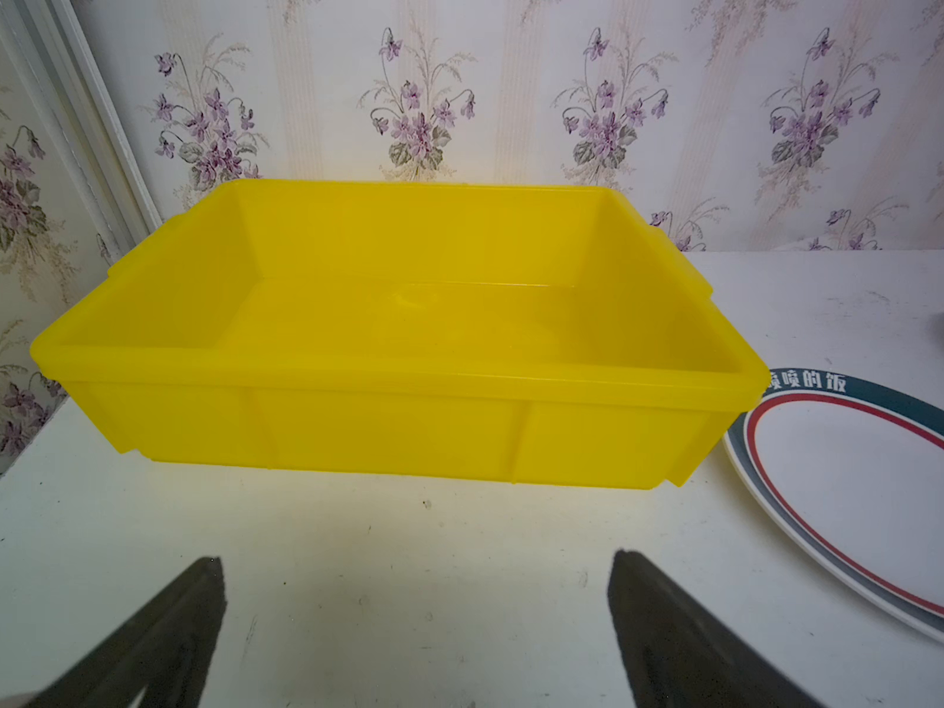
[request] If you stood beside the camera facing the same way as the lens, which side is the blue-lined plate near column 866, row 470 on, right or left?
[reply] right
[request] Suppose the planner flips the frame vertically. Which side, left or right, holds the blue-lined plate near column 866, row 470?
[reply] right
